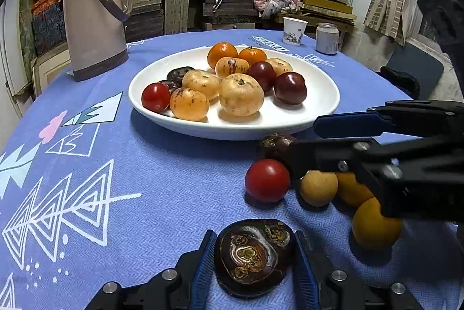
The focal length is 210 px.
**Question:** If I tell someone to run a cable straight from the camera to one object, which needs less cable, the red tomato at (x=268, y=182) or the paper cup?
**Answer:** The red tomato

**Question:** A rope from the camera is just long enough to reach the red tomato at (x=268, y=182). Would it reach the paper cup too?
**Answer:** No

